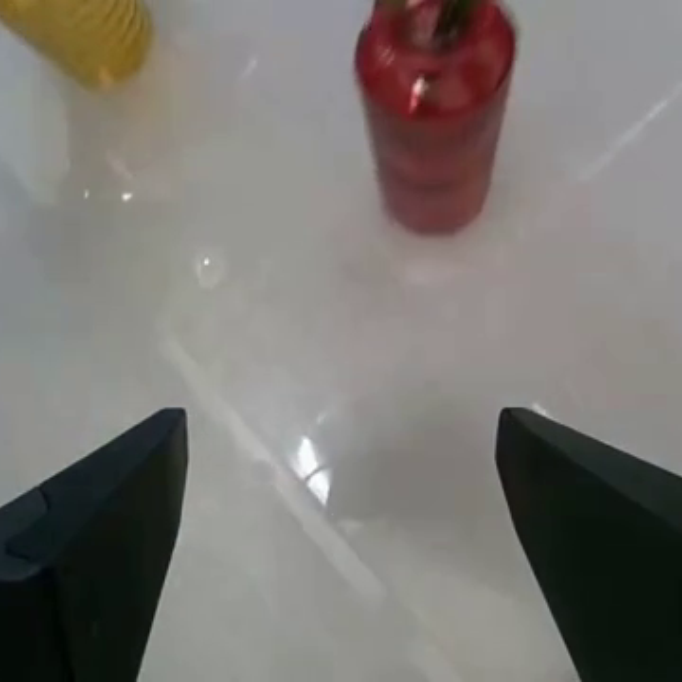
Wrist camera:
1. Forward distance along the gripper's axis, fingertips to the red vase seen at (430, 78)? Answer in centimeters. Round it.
11
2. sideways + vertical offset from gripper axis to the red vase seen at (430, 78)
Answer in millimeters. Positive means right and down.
+29, -64
